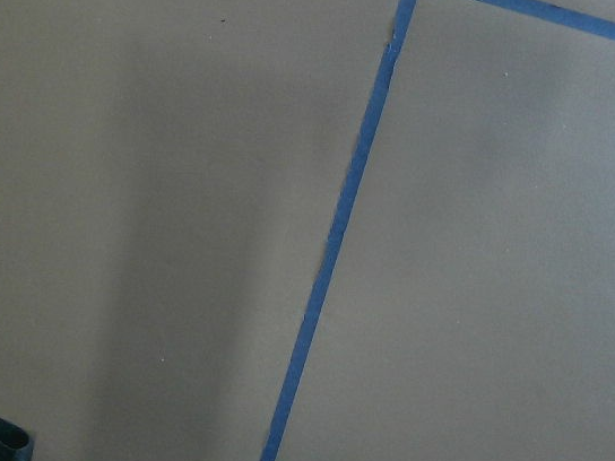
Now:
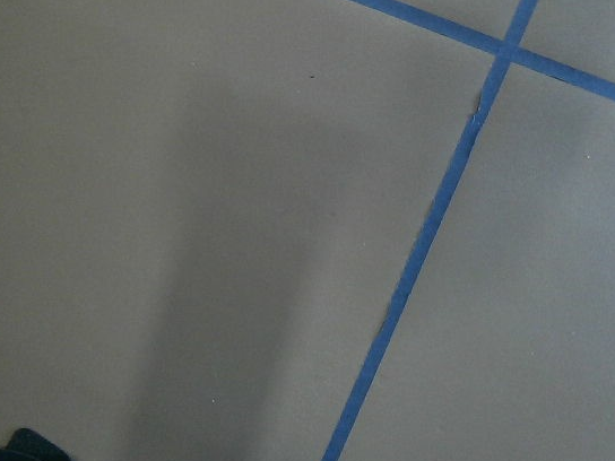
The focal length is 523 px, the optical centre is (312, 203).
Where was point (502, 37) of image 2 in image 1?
out of view
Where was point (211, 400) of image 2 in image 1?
[162, 359]
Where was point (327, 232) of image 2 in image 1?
[257, 178]
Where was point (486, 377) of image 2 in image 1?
[429, 304]
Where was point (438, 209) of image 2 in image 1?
[364, 143]
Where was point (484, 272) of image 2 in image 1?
[416, 201]
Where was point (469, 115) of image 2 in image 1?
[385, 44]
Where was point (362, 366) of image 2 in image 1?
[306, 308]
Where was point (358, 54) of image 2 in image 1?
out of view
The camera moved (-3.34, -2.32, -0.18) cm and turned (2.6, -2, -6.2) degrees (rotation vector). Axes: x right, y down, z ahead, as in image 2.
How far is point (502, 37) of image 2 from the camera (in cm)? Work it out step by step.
Match in image 1: out of view, so can't triangulate
Estimated depth ≈ 33.5 cm
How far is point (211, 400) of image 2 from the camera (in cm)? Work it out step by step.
Match in image 1: (162, 359)
Lens distortion: small
Without the rotation = (162, 359) rotated by (-2.6, 2, 6.2) degrees = (162, 367)
Shift in x = 162 − 211 = -49 px
Pixels from centre = 162 − 312 = -150 px
Depth = (focal length × move right − pixels from centre × move ahead) ÷ shift = (523 × (-3.34) − (-150) × (-0.18)) ÷ (-49) = (-1746.82 − 27) ÷ (-49) = -1773.82 ÷ (-49) = 36.2 cm
